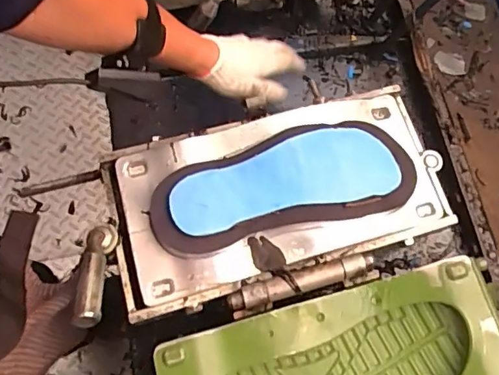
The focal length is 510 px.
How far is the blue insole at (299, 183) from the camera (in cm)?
57.3
